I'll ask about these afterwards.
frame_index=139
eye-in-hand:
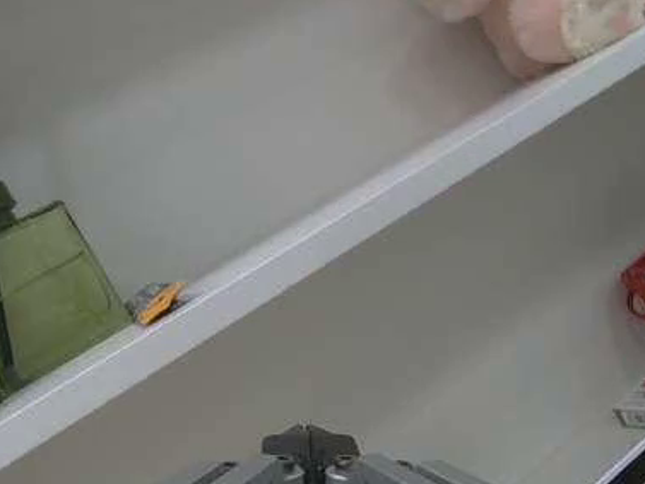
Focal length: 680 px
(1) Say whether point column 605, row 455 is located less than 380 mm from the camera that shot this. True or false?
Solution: false
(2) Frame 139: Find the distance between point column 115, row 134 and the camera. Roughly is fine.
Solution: 537 mm
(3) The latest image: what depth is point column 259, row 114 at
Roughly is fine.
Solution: 591 mm
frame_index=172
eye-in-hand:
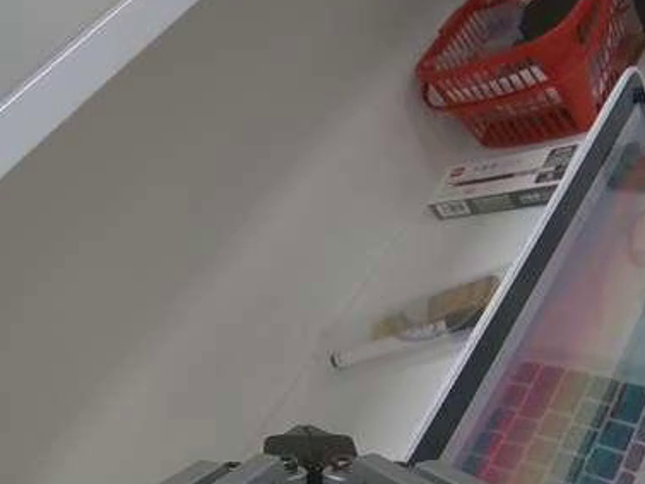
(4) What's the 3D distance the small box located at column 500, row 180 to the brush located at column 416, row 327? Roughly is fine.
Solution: 177 mm
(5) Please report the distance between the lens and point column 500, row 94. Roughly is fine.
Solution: 653 mm
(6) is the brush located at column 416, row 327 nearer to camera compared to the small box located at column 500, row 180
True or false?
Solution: true
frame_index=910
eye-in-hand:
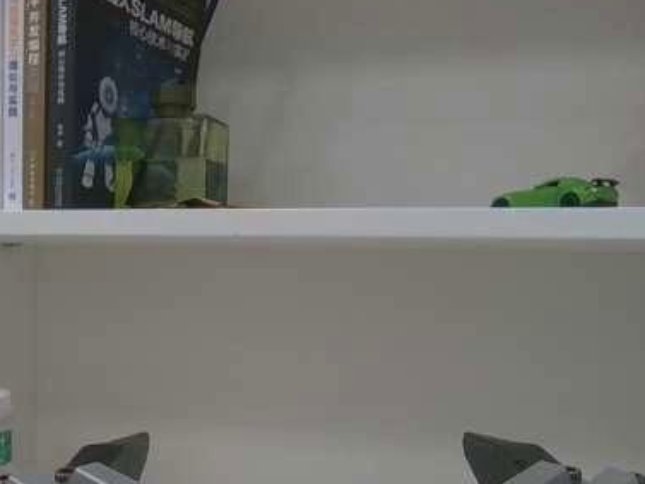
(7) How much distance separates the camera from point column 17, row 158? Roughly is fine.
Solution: 527 mm
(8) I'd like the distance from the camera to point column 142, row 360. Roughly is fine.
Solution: 693 mm
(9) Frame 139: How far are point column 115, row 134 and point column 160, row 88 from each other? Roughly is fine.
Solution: 55 mm
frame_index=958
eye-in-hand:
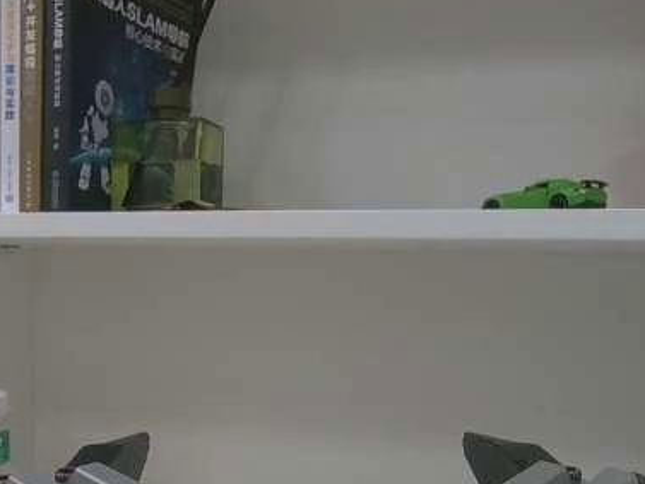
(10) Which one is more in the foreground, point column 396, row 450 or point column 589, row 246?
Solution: point column 589, row 246
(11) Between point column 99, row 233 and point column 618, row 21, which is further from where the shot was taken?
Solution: point column 618, row 21
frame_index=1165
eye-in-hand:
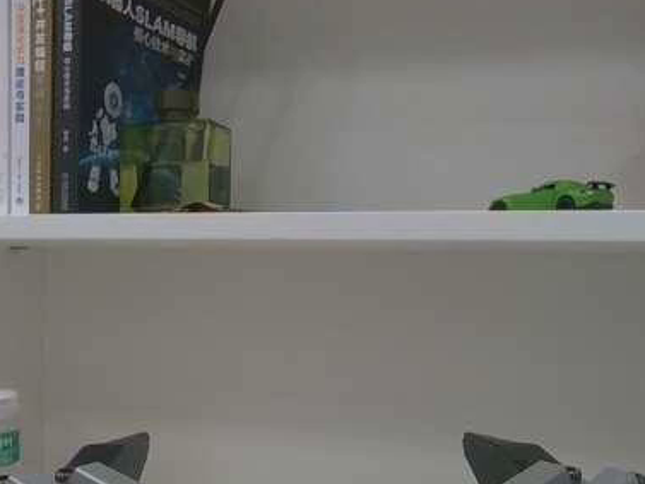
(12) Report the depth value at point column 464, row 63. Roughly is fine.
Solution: 654 mm
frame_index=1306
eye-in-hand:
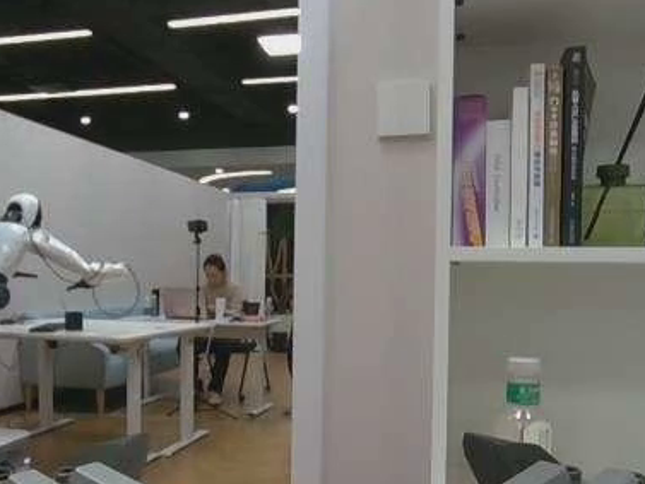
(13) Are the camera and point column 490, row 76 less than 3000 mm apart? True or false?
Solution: true
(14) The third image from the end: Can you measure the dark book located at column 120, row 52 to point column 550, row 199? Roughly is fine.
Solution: 381 mm
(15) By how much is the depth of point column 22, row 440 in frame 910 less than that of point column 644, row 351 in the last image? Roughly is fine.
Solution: 332 mm
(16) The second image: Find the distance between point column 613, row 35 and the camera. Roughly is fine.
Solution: 664 mm
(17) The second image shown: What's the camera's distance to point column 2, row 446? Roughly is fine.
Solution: 439 mm
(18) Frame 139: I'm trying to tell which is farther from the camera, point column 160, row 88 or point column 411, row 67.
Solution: point column 411, row 67
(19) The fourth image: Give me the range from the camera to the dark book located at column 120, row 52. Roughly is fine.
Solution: 590 mm
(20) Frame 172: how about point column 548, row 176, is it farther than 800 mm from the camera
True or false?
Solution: false
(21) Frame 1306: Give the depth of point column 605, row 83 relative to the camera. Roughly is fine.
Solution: 1058 mm
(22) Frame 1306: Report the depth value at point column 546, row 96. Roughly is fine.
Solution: 892 mm
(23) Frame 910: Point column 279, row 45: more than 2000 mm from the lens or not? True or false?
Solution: false
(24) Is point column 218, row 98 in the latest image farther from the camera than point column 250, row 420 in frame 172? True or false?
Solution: true
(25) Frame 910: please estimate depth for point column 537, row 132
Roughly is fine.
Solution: 630 mm
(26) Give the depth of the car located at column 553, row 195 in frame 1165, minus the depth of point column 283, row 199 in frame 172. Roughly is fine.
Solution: -161 mm
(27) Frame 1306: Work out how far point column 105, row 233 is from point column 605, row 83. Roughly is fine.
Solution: 4874 mm
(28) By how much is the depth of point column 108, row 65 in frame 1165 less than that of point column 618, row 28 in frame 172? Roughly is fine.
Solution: 99 mm
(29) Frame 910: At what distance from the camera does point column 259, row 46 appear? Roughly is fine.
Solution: 688 mm
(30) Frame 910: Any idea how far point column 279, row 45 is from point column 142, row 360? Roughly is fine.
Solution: 353 mm
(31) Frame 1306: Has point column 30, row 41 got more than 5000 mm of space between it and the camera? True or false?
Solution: true
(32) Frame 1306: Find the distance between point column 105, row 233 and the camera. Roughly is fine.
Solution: 5399 mm
